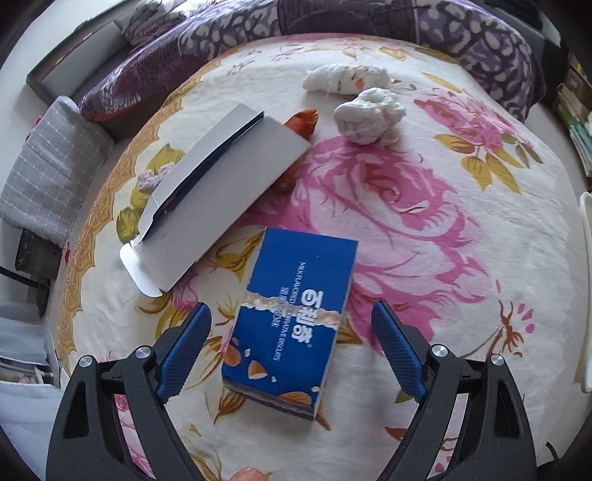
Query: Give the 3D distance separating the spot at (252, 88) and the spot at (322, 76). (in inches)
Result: About 3.7 in, straight-line.
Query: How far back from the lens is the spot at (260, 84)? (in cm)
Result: The depth is 22.3 cm.
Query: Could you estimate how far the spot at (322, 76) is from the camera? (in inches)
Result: Close to 6.9 in.
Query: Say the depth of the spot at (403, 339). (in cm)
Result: Somewhere near 7.9 cm.
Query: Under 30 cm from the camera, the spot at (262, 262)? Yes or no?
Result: yes
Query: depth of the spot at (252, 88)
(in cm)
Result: Roughly 22.4 cm from the viewpoint.
